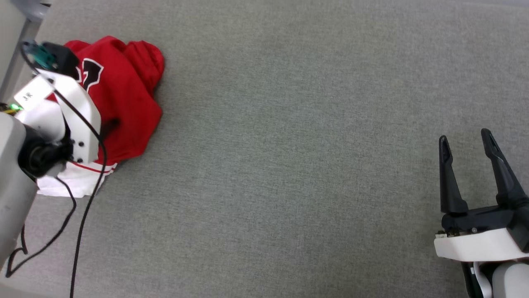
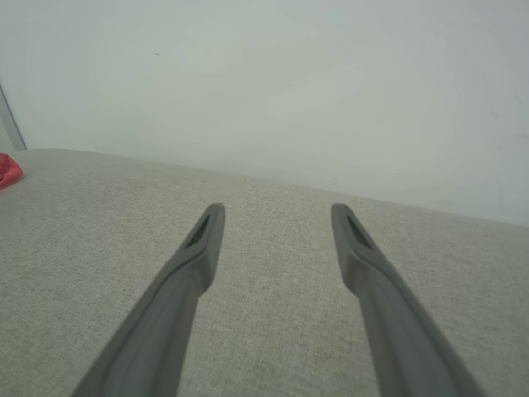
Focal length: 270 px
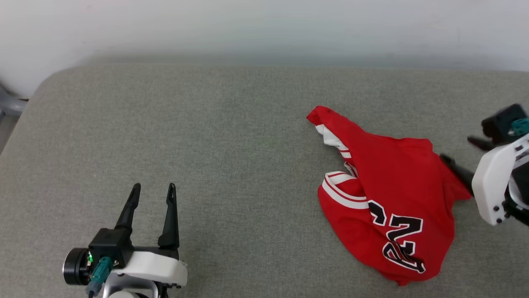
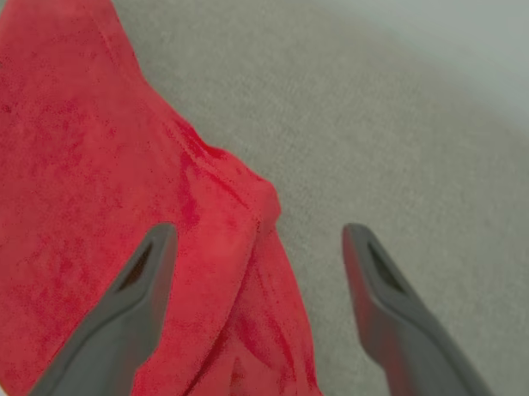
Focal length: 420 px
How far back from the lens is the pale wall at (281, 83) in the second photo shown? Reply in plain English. It's roughly 0.469 meters from the lens.
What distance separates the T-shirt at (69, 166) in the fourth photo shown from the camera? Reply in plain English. That's 0.182 meters.
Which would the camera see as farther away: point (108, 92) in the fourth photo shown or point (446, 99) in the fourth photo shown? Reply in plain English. Point (446, 99) in the fourth photo shown, it's more distant.
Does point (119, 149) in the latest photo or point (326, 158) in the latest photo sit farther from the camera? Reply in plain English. Farther: point (326, 158) in the latest photo
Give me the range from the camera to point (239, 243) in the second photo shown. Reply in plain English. Roughly 0.252 meters.
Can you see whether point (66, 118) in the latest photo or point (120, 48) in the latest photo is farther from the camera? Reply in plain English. Point (120, 48) in the latest photo is deeper.
